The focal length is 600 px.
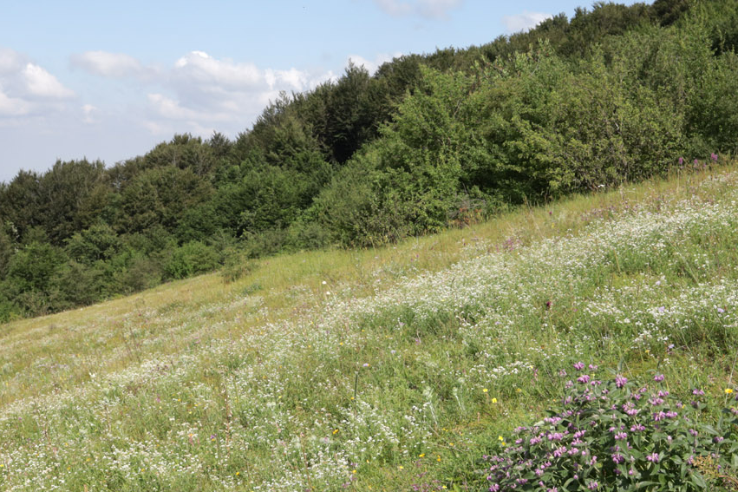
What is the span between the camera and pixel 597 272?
302 inches

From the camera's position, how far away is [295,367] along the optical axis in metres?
7.40

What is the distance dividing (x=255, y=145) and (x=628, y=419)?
64.7 metres

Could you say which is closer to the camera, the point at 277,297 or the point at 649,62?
the point at 277,297

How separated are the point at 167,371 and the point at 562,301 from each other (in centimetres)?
591

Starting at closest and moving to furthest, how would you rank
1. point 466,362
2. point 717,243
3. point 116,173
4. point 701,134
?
point 466,362 < point 717,243 < point 701,134 < point 116,173

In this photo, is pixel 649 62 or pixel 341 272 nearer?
pixel 341 272

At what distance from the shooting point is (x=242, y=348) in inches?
372

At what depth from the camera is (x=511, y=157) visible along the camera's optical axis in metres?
20.3

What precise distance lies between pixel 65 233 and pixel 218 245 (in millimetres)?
36120

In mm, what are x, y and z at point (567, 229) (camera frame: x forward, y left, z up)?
(11009, -3619, 315)

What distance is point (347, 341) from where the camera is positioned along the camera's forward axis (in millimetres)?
7801

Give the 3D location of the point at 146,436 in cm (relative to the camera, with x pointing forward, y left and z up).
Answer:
(671, 250, -212)

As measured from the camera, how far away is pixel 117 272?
45986mm

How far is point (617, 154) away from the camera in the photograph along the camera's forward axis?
53.4 feet

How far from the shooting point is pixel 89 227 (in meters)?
63.5

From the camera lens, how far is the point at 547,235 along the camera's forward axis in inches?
433

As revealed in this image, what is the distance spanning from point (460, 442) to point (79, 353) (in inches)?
565

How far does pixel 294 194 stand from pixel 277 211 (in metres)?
1.86

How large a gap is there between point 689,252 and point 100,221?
211 feet

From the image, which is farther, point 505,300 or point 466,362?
point 505,300

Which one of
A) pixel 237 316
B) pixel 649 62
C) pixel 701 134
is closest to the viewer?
pixel 237 316

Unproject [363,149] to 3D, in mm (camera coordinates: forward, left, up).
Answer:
(43217, 431, 7045)
